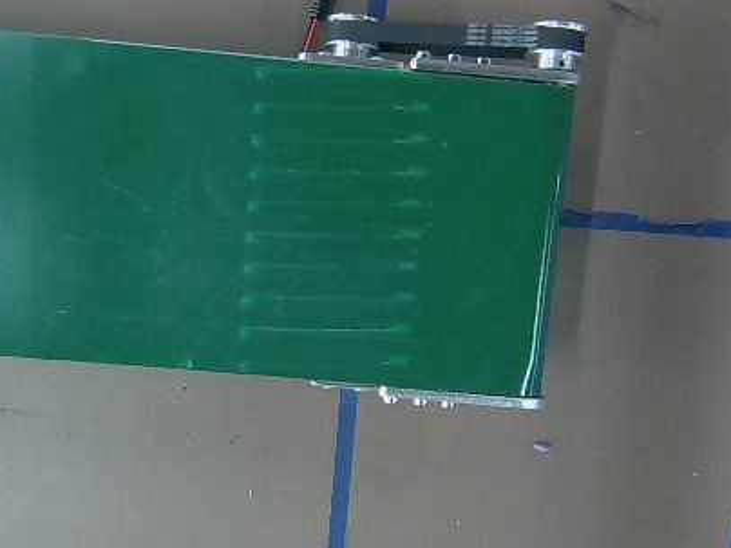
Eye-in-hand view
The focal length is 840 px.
> Guess how far the surface at [308, 362] is from the lens.
(a) 827 millimeters
(b) 1728 millimeters
(c) 396 millimeters
(d) 189 millimeters
c
> Give the depth of the surface at [111, 322] relative to the camera.
(a) 808 millimeters
(b) 389 millimeters
b
> Work out how far the surface at [715, 491] is from the camera's viewpoint.
(a) 781 millimeters
(b) 492 millimeters
(c) 310 millimeters
(d) 1241 millimeters
b
> From this vantage point, how far off is the surface at [536, 434]?
(a) 783 millimeters
(b) 481 millimeters
b
